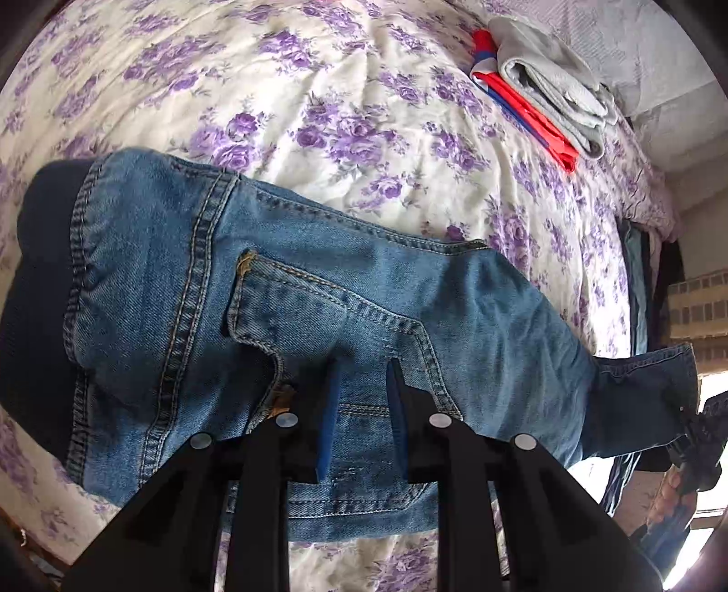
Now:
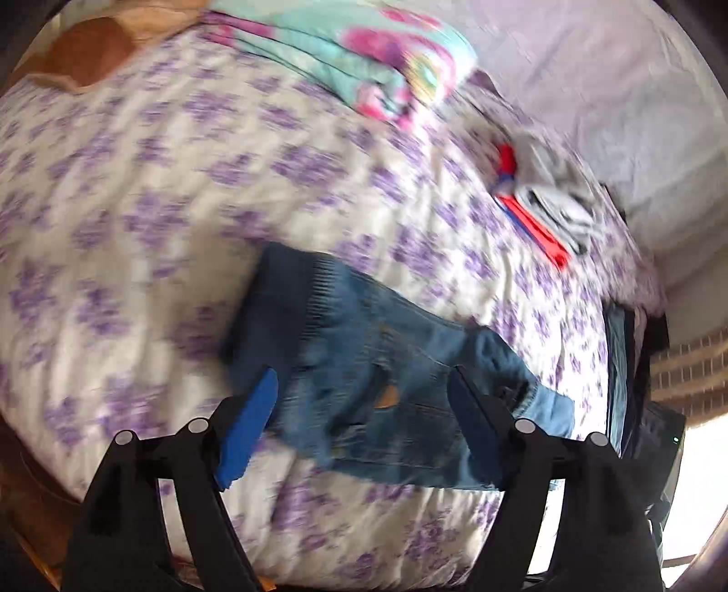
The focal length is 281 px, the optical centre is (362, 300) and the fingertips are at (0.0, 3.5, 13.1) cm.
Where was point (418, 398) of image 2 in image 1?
[345, 391]
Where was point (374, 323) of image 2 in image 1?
[224, 256]
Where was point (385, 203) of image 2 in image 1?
[285, 71]
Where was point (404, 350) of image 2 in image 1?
[299, 302]
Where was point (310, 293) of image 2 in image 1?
[71, 226]
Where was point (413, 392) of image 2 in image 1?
[338, 383]
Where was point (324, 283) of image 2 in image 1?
[85, 199]
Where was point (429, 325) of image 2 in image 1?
[365, 245]
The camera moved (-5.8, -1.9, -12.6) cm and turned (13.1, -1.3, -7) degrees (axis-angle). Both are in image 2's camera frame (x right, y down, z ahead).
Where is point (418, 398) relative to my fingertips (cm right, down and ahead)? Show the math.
Same point in image 1: (345, 391)
Lens distortion: small
Corrected for the turn = (345, 391) rotated by (-13.1, 1.3, 7) degrees = (334, 466)
Parallax in x = 334 - 418 = -84 px
Pixels from centre = 334 - 362 = -28 px
Depth = (focal length * move right - pixels from centre * move ahead) / parallax = (281 * (-5.8) - (-28) * (-12.6)) / (-84) = (-1629.8 - 352.8) / (-84) = -1982.6 / (-84) = 23.6 cm
Right of the camera ≈ 5.0 cm
Down from the camera ≈ 8.7 cm
From the fingertips = (right, down, depth) - fingertips = (5.0, 8.7, 23.6) - (0.0, 3.5, 13.1) = (5.0, 5.2, 10.5) cm
Between the fingers? no
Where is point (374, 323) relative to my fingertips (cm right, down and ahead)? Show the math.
Same point in image 1: (224, 256)
Lens distortion: small
Corrected for the turn = (224, 256) rotated by (-13.1, 1.3, 7) degrees = (236, 305)
Parallax in x = 236 - 374 = -138 px
Pixels from centre = 236 - 362 = -126 px
Depth = (focal length * move right - pixels from centre * move ahead) / parallax = (281 * (-5.8) - (-126) * (-12.6)) / (-138) = (-1629.8 - 1587.6) / (-138) = -3217.4 / (-138) = 23.3 cm
Right of the camera = (x - centre x) * depth / focal length = (374 - 362) * 23.3 / 281 = 1.0 cm
Down from the camera = (y - centre y) * depth / focal length = (323 - 300) * 23.3 / 281 = 1.9 cm
From the fingertips = (right, down, depth) - fingertips = (1.0, 1.9, 23.3) - (0.0, 3.5, 13.1) = (1.0, -1.6, 10.2) cm
Between the fingers? no
